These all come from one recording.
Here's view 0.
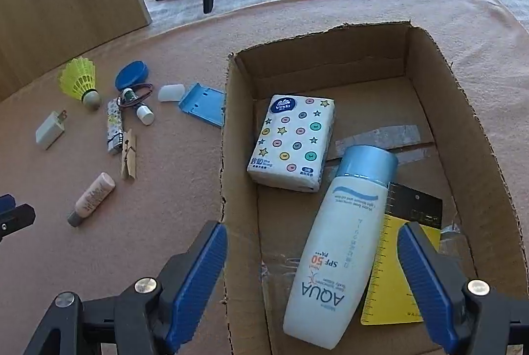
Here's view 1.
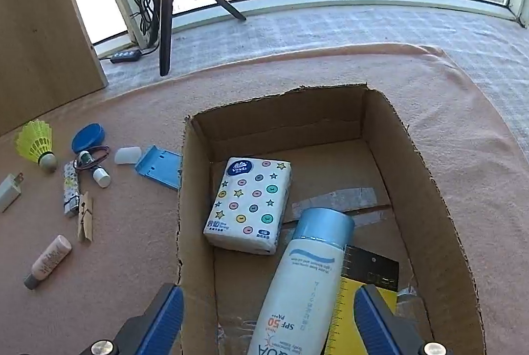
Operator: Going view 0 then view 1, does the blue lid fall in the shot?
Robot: yes
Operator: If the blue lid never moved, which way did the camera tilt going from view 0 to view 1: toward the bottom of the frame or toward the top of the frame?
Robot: toward the top of the frame
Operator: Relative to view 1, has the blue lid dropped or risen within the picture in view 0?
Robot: risen
